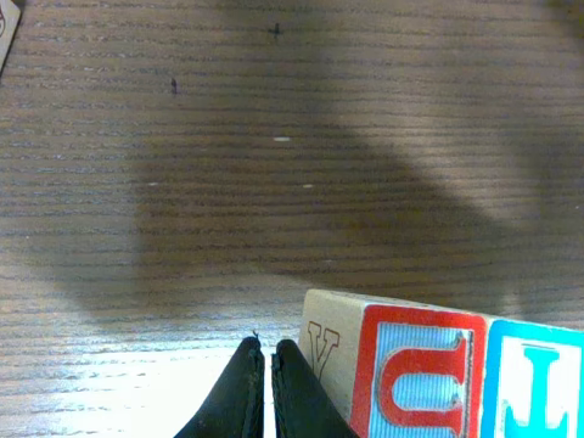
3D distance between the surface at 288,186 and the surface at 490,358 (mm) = 75
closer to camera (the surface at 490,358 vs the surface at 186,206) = surface at 490,358
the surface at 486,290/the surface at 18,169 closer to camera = surface at 18,169
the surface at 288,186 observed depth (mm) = 132
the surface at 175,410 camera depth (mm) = 127
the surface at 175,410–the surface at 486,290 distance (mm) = 118
